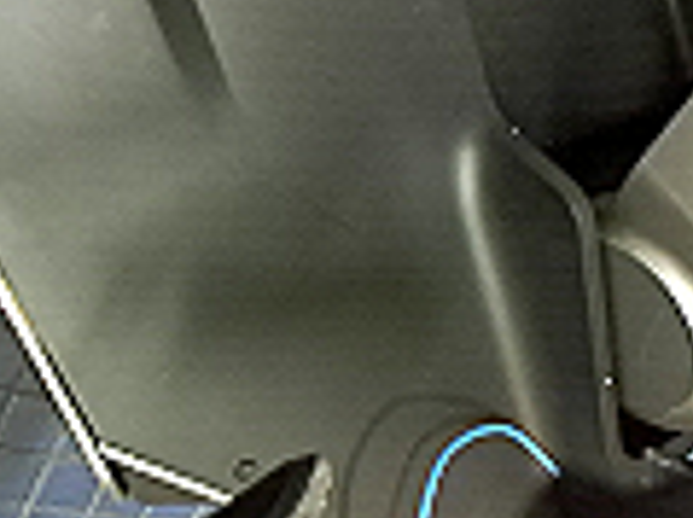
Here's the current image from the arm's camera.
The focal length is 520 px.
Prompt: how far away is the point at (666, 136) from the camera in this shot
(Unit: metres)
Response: Around 0.205 metres.

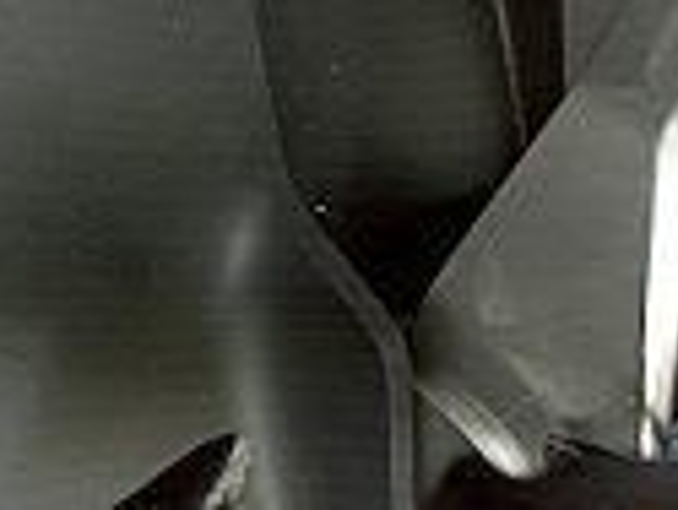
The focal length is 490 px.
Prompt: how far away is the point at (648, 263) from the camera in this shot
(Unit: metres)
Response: Around 0.119 metres.

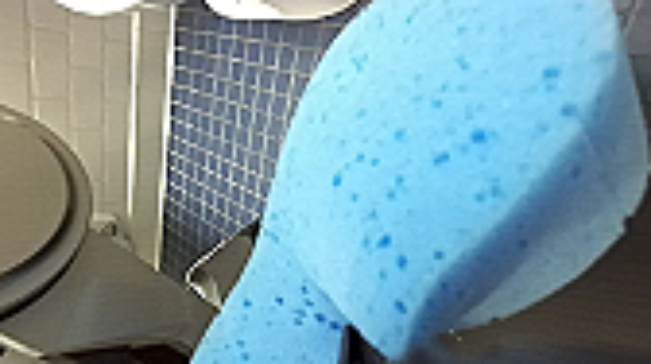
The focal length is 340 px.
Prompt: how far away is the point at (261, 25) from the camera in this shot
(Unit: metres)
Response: Around 0.773 metres.

